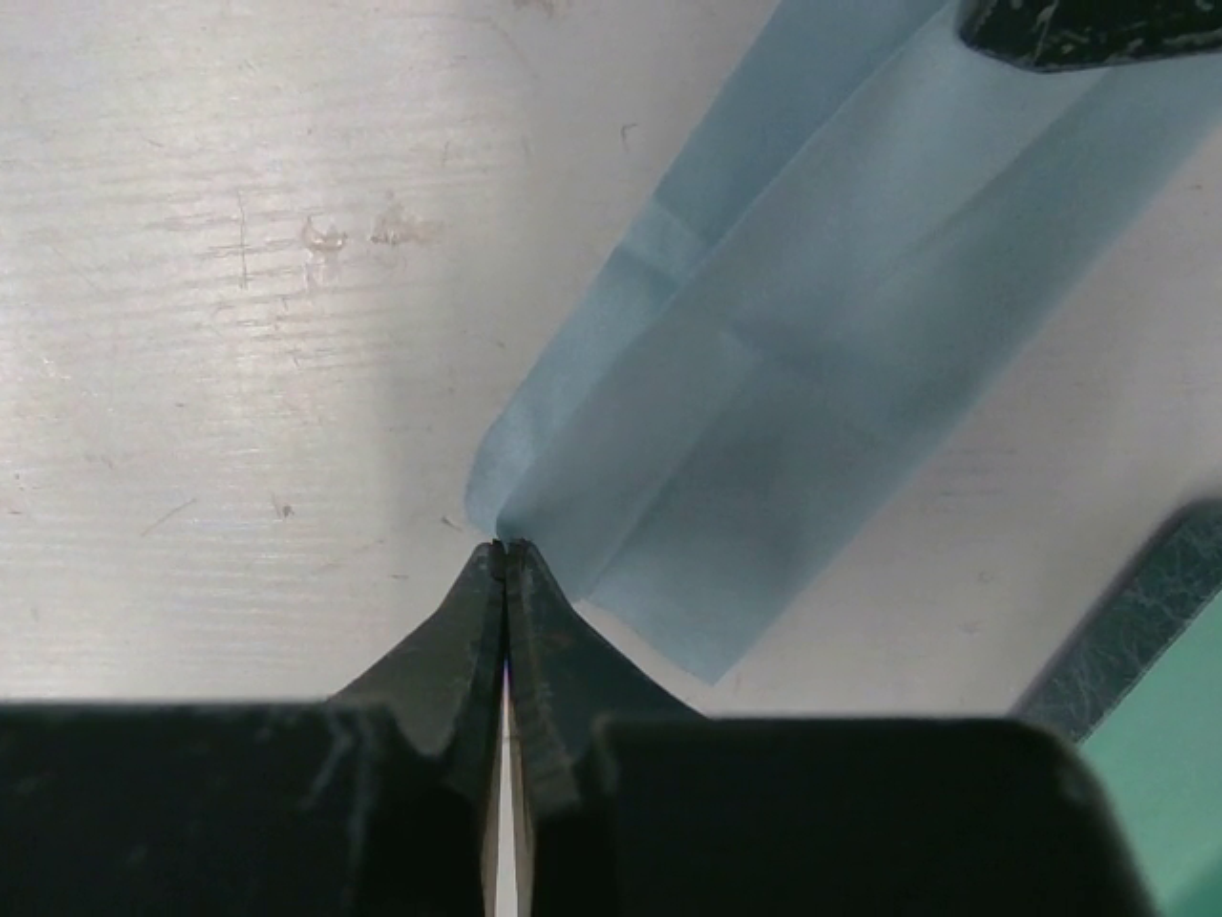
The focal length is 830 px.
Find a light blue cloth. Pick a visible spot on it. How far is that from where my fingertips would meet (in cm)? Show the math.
Where the fingertips would meet: at (505, 565), depth: about 14.9 cm
Light blue cloth: at (907, 182), depth: about 13.4 cm
Ahead = object depth - fingertip depth = 13.4 - 14.9 = -1.5 cm
Right of the fingertips: about 6.6 cm
Down from the fingertips: about -6.4 cm
Total distance = sqrt(ahead^2 + right^2 + down^2) = sqrt((-1.5)^2 + 6.6^2 + (-6.4)^2) = 9.3 cm
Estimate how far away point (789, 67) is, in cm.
12.9
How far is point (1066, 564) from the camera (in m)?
0.162
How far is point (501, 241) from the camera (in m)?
0.144
